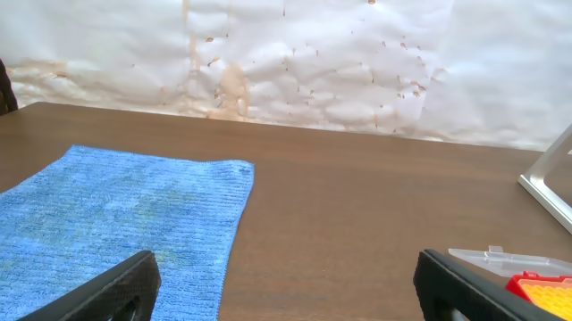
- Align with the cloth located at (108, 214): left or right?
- Left.
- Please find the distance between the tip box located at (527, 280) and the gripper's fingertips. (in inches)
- 10.2 inches.
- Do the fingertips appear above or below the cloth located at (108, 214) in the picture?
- Below.
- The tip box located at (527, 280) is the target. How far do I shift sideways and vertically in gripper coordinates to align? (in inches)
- Right by 7.8 inches, down by 4.8 inches.
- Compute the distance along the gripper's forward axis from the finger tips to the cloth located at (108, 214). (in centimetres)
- 19.5 centimetres.
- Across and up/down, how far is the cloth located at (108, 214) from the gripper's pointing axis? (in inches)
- Left by 8.6 inches, down by 5.4 inches.
